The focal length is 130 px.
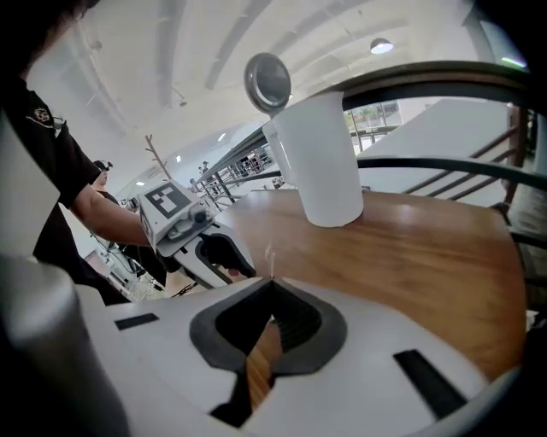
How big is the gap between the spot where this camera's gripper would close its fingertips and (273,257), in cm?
16.6

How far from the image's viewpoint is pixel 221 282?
0.483 feet

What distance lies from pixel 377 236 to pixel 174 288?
53.7 cm

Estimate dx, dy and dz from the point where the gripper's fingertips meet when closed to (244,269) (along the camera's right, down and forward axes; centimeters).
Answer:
(-3.6, 2.6, 6.8)

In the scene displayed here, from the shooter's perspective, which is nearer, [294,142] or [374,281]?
[374,281]

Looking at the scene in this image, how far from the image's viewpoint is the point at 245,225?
441 mm

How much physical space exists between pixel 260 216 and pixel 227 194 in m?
1.247

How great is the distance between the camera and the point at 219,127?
158.43 inches

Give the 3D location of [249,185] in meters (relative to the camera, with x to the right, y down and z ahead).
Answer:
(-0.911, -1.088, 4.725)

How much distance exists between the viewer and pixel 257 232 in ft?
1.221

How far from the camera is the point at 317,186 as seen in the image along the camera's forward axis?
0.226 m

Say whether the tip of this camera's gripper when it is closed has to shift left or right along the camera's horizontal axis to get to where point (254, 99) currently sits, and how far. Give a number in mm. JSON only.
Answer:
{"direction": "left", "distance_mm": 31}

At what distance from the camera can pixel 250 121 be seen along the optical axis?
4.523 metres

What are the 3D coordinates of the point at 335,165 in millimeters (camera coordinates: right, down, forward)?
(102, -83, 196)

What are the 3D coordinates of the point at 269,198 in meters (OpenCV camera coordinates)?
(-0.020, -0.070, 0.551)

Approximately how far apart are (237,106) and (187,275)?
5.734 m

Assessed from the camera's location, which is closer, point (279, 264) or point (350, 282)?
point (350, 282)

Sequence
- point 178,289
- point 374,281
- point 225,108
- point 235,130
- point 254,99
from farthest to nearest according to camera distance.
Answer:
point 235,130
point 225,108
point 178,289
point 254,99
point 374,281

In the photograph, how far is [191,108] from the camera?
303.4 cm

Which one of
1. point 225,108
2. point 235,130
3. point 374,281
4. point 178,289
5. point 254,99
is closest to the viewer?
point 374,281

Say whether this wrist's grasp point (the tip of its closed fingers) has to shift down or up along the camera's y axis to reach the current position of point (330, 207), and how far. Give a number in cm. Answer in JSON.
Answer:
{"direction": "up", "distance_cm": 6.6}

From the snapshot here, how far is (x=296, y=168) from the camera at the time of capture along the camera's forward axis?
9.15 inches

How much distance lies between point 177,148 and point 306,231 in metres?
5.184

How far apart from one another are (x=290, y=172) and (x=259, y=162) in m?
5.377

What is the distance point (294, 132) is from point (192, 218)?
0.205m

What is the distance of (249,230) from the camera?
407mm
